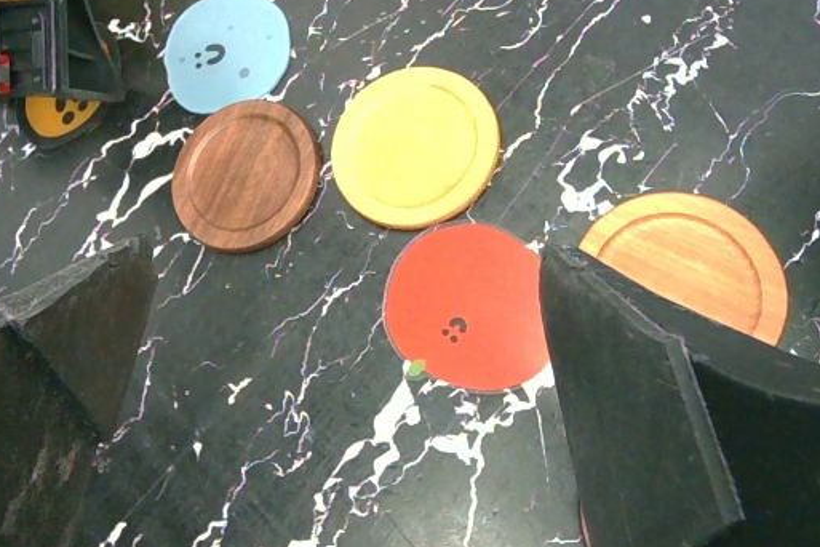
- left or right of the jaws: the yellow-orange coaster at (x=416, y=136)
A) left
B) right
- B) right
- fingers to the dark wooden coaster at (x=246, y=171) how far
A) 105.2 cm
B) 12.0 cm
C) 24.8 cm
D) 51.1 cm
- C) 24.8 cm
- State the distance between the gripper fingertips and the red coaster at (x=462, y=288).
A) 19.5 cm
B) 6.6 cm
C) 13.6 cm
D) 9.5 cm
- A) 19.5 cm
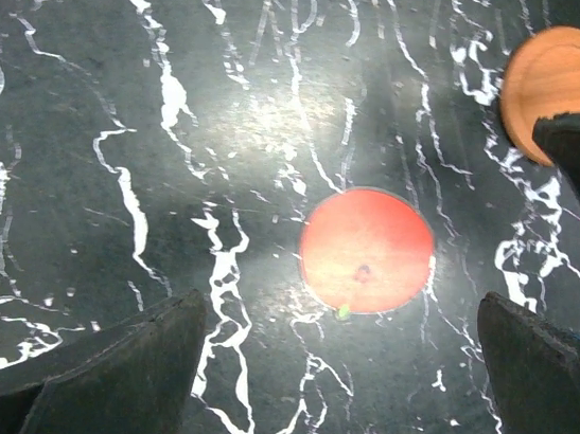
- left or right of the jaws: the orange-brown coaster at (x=560, y=79)
A) left
B) right
- B) right
- fingers to the black-rimmed orange coaster at (x=367, y=240) how far
A) 6.1 cm
B) 21.2 cm
C) 14.0 cm
D) 9.2 cm
- C) 14.0 cm
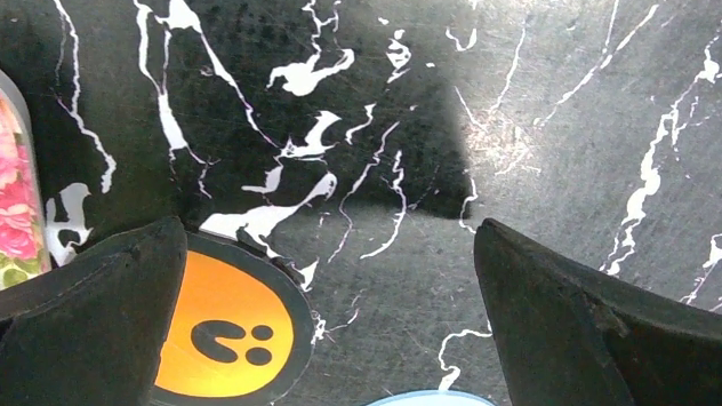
- left or right of the jaws: the orange coaster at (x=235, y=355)
A) right
B) left
- B) left
